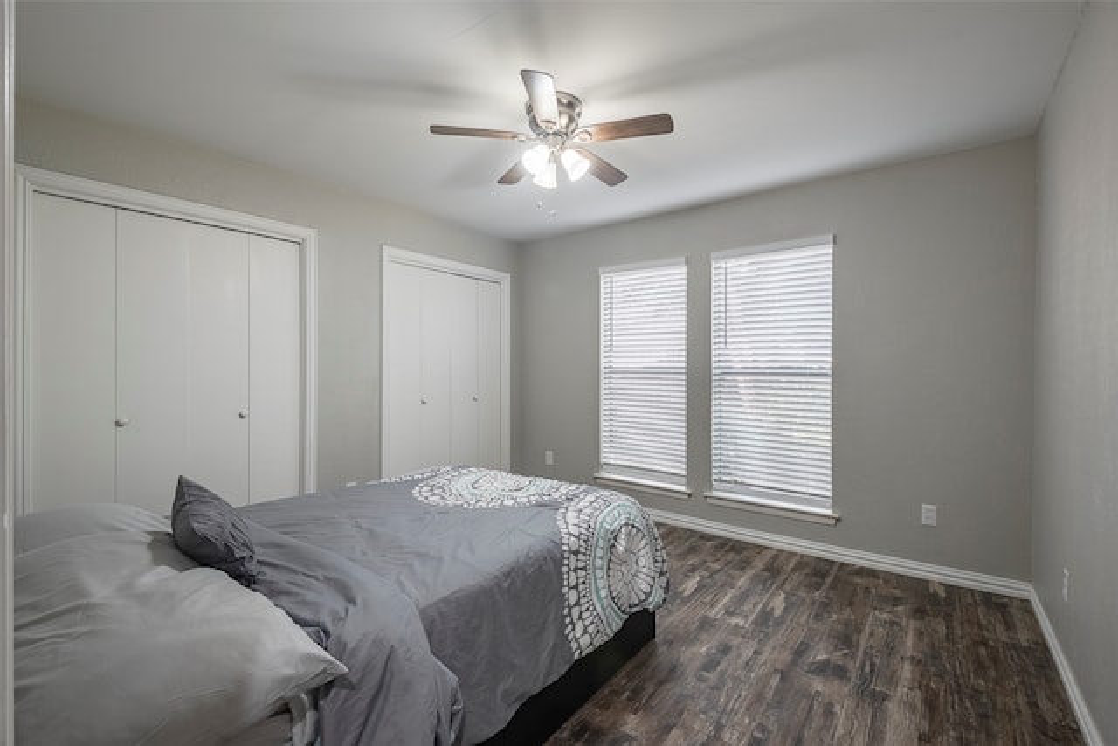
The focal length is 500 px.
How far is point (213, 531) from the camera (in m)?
1.335
